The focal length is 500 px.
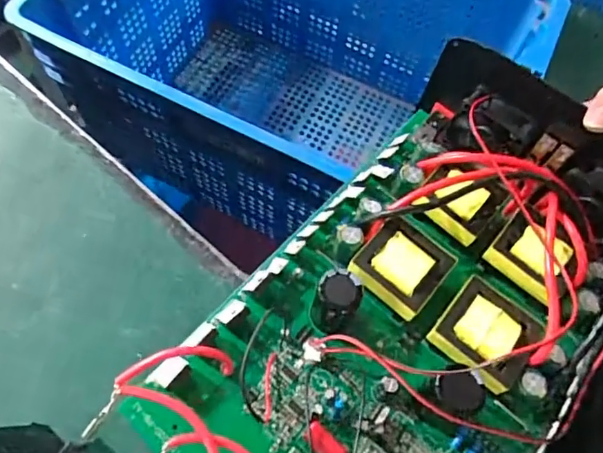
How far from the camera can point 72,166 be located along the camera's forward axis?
331 mm

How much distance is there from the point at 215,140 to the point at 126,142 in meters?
0.232

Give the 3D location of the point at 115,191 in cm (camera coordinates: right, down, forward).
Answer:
(-12.4, -2.4, 32.7)

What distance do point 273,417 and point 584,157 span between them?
0.783ft

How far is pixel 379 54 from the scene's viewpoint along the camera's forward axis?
86.3cm

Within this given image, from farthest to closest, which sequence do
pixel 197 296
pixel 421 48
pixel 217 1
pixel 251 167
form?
pixel 217 1 → pixel 421 48 → pixel 251 167 → pixel 197 296

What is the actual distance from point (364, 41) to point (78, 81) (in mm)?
484

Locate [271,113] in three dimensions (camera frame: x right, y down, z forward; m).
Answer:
(-0.055, -0.211, 0.901)

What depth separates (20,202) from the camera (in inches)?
12.51

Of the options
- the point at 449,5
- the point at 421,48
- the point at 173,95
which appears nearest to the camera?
the point at 173,95

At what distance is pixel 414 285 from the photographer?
0.284 meters

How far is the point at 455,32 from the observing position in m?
0.764

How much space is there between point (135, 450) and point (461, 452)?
0.171m

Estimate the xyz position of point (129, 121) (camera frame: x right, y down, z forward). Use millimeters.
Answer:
(-232, -143, 657)

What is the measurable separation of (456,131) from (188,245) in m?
0.199

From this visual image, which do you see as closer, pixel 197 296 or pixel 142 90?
pixel 197 296

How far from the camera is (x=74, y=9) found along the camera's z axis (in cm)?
60.8

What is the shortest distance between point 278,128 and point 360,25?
0.755ft

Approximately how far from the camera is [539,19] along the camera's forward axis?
623 mm

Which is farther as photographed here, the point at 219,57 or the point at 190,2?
the point at 219,57

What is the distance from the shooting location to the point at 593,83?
1.645 metres

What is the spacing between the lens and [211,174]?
0.681 metres

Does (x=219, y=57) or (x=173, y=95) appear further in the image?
(x=219, y=57)
